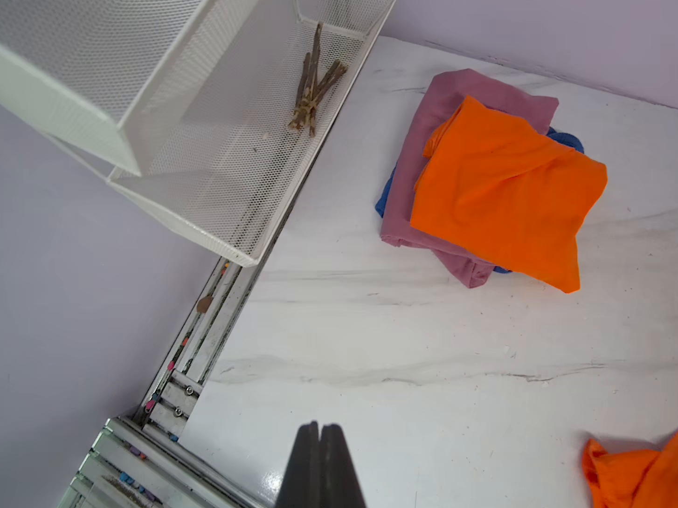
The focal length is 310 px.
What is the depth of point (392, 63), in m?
0.551
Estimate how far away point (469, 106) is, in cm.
38.3
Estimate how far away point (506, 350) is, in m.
0.403
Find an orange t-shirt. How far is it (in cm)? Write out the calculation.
Location: (507, 188)
Opposite edges: (484, 259), (538, 133)
Size in pixels = sqrt((538 - 484)^2 + (259 - 133)^2) = 137 px
True size: about 15.6 cm
Distance from the camera = focal length * true size / size in pixels = 310 * 15.6 / 137 = 35.3 cm
